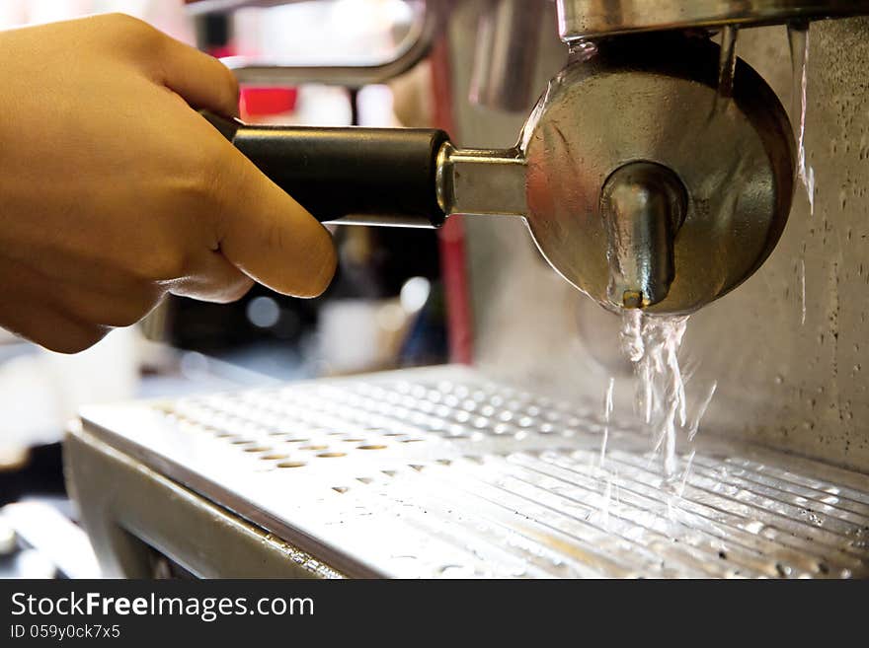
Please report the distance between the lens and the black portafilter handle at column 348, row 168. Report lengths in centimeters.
Maybe 42.9 centimeters.
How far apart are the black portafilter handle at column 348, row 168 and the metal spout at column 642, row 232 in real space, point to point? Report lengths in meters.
About 0.090 meters, straight-line.
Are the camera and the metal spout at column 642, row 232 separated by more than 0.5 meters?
no
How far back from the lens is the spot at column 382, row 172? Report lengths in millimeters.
It's 424 millimeters away.
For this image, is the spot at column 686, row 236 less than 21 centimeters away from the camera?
no
